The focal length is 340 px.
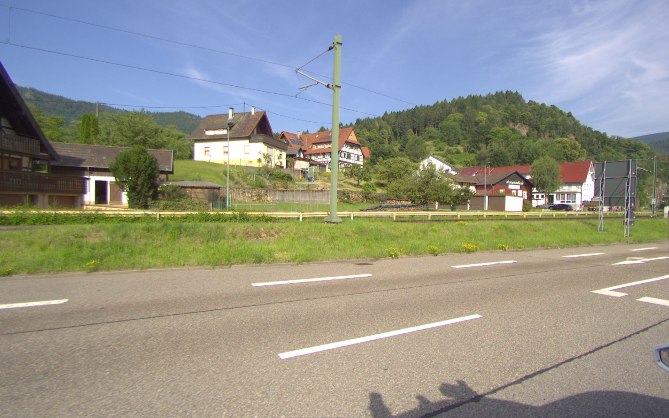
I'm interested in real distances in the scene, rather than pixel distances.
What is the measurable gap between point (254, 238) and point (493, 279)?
6.59 m

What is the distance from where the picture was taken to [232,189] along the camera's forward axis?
38629 millimetres

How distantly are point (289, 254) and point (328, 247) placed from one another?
1.38 meters

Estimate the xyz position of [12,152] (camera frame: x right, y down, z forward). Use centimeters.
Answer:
(-2347, -415, 2482)

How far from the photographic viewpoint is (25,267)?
6.71m

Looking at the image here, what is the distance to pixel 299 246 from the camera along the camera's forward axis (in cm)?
1018

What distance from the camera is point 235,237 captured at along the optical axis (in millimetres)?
10210

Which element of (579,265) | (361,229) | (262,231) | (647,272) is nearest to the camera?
(647,272)

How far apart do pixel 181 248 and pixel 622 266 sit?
11.8 meters

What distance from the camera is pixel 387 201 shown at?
3478 cm

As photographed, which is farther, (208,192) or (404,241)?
(208,192)

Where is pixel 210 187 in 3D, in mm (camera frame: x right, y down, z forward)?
(-12354, -2223, 33464)

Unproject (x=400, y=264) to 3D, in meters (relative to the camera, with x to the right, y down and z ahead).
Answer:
(1.57, 1.28, 8.54)

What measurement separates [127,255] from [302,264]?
4.00 metres

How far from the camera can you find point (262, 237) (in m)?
10.8

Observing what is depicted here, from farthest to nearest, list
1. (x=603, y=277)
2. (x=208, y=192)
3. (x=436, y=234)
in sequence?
(x=208, y=192) > (x=436, y=234) > (x=603, y=277)

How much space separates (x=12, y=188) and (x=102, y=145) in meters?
10.8

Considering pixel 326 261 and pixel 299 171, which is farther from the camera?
pixel 299 171

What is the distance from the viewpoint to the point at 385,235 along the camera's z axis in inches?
500

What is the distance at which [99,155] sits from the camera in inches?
1187

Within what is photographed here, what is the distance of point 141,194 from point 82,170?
6474 millimetres

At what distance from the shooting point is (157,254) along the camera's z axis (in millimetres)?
8212
